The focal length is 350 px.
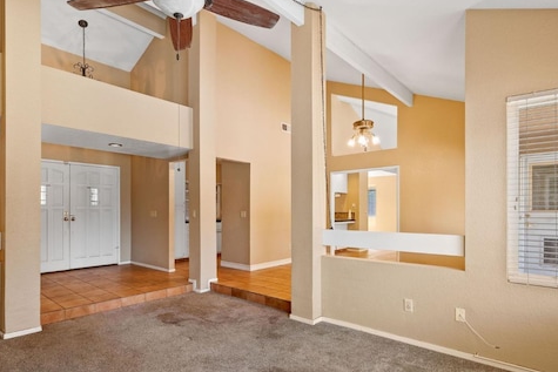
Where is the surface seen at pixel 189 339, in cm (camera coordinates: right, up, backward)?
(-89, -153, -329)

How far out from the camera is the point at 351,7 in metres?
3.59

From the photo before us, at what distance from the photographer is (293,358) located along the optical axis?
9.58 feet

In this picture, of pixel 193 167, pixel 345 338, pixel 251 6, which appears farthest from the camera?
pixel 193 167

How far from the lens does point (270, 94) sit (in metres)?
7.07

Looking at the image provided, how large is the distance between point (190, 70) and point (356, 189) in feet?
20.9

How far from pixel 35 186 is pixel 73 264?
10.7 ft

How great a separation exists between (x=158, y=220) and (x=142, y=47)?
10.7 ft

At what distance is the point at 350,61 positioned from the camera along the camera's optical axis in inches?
182

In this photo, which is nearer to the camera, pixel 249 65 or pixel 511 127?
pixel 511 127

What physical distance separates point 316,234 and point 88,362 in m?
2.51

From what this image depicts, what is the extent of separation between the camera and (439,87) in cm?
565

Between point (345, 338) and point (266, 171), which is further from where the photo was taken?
point (266, 171)

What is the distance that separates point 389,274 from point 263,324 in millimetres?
1468

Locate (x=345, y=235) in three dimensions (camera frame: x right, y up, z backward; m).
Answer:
(0.72, -0.54, -3.79)

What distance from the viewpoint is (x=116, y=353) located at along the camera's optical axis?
2928 millimetres

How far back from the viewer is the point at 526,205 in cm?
283

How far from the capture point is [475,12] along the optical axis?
10.2ft

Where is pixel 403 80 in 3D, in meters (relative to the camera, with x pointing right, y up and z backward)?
(1.98, 1.68, -5.85)

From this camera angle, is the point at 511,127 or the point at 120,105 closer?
the point at 511,127

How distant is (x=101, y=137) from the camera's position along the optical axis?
446cm

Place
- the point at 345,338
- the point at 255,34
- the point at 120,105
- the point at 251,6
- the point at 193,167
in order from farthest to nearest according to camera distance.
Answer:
the point at 255,34 → the point at 193,167 → the point at 120,105 → the point at 345,338 → the point at 251,6

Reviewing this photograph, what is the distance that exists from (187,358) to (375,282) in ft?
6.43
